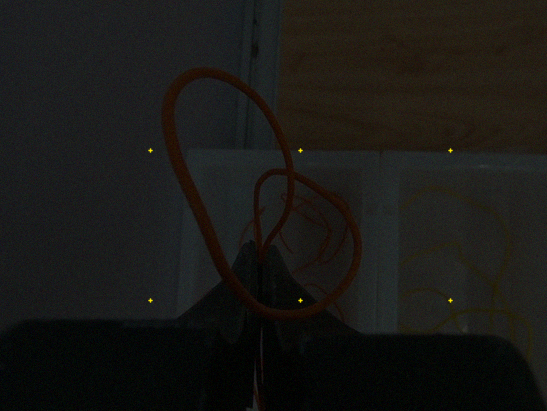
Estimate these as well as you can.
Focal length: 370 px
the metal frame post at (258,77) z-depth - 0.35 metres.
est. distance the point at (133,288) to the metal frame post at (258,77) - 0.24 metres.
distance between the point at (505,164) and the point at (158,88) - 0.20 metres.
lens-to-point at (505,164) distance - 0.21 metres.
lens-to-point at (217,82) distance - 0.30 metres.
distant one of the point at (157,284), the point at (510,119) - The point at (510,119).
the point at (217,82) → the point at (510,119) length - 0.23 metres.
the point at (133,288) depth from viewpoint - 0.18 metres.
